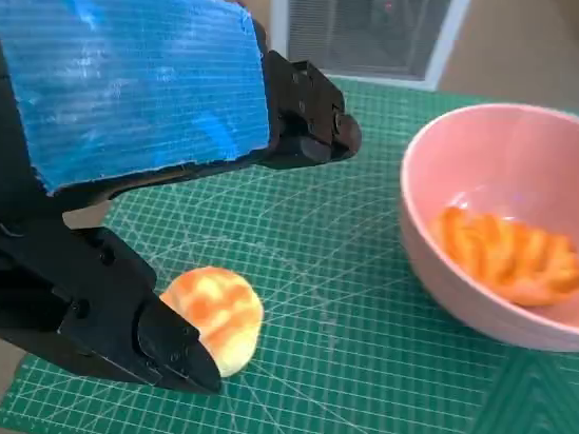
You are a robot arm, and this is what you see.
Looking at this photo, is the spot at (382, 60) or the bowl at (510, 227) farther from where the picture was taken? spot at (382, 60)
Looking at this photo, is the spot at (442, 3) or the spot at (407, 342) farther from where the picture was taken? spot at (442, 3)
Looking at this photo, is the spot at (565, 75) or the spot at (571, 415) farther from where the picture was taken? spot at (565, 75)
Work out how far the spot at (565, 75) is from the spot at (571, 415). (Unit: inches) 76.0
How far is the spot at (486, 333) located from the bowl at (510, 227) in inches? 3.5
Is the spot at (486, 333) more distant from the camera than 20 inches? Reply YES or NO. NO
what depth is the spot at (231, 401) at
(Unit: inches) 10.8
